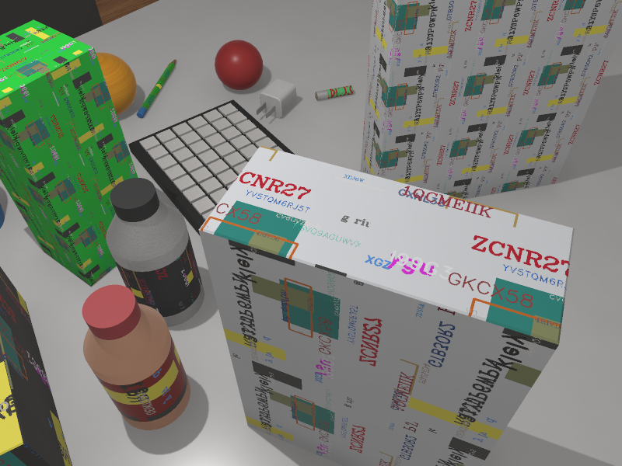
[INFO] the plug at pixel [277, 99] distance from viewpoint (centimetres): 60.5
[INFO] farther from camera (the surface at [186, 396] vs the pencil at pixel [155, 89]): pencil at pixel [155, 89]
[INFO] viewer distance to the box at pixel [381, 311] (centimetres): 22.2
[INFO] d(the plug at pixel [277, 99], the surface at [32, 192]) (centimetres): 29.0
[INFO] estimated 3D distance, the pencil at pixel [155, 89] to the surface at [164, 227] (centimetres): 32.8
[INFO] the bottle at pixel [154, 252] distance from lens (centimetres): 38.1
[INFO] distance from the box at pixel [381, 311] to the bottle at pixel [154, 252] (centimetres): 21.0
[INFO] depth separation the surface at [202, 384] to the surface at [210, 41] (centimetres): 32.7
